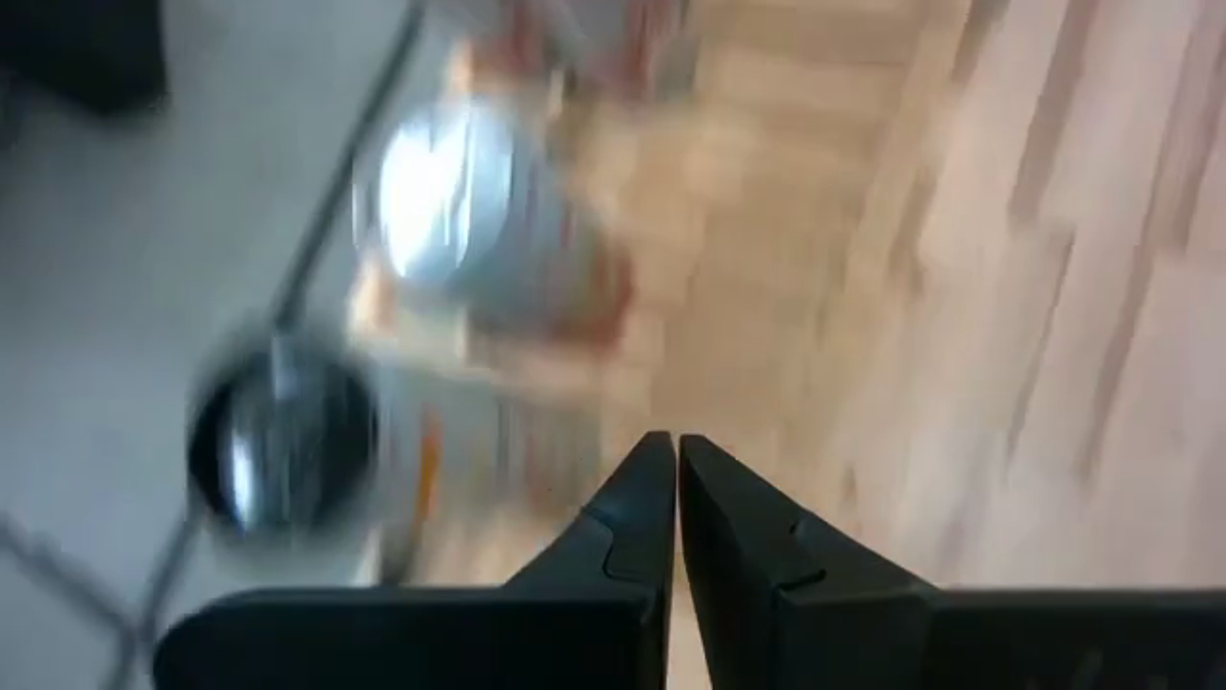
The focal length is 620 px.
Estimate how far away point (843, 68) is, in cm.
38.0
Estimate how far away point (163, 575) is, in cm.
157.2
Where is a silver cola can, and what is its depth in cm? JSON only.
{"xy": [479, 232], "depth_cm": 17.6}
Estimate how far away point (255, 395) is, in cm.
14.6
